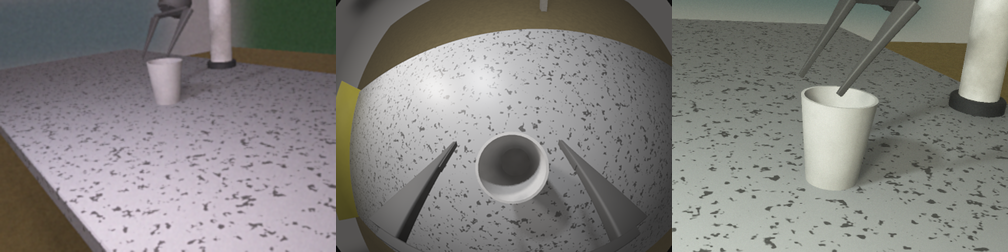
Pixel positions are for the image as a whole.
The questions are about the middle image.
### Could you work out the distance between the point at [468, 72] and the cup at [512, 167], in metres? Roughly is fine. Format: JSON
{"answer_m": 0.22}

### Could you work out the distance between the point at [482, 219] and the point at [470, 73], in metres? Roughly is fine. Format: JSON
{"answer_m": 0.30}

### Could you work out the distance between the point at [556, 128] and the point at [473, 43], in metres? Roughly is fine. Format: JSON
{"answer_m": 0.29}

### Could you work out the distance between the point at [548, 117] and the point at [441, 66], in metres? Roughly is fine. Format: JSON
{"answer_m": 0.28}

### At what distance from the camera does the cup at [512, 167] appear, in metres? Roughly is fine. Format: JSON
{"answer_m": 0.21}

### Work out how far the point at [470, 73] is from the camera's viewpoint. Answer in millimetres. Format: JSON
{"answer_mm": 260}

